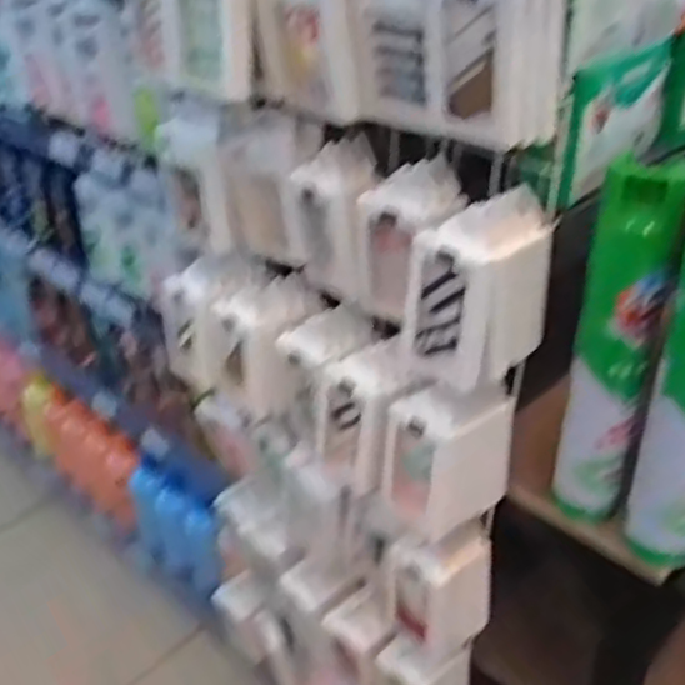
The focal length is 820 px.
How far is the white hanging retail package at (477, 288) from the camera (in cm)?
67.8
